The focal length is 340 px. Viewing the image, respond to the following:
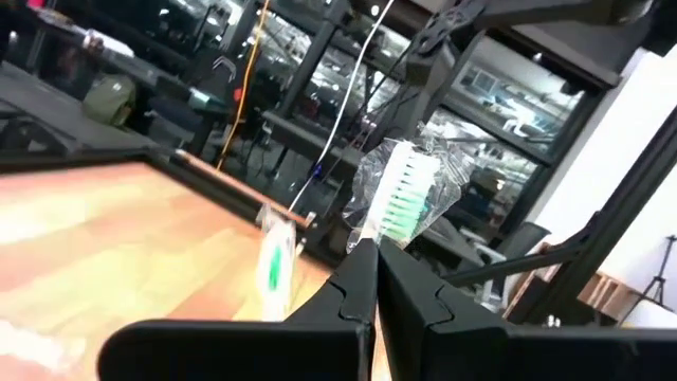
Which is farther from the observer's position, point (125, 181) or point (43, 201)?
point (125, 181)

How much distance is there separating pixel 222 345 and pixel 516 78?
3784 mm

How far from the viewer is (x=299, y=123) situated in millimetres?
1079

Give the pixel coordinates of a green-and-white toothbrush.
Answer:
[400, 196]

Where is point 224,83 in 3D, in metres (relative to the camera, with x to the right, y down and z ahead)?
(-0.962, -0.913, 2.810)

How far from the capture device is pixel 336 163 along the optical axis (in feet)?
3.161

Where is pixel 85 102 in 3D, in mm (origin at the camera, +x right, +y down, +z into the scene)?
(-2332, -835, 3081)

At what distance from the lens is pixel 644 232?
9.275 ft

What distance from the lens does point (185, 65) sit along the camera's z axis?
11.026ft

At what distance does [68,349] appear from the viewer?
227 mm

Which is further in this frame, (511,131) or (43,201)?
(511,131)

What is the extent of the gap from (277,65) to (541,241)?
275.0cm

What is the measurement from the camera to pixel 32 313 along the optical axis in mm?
237

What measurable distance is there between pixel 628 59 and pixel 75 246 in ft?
12.986

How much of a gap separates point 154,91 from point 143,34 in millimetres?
2195

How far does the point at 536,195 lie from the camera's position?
3338 mm

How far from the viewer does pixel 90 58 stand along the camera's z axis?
5.774 ft
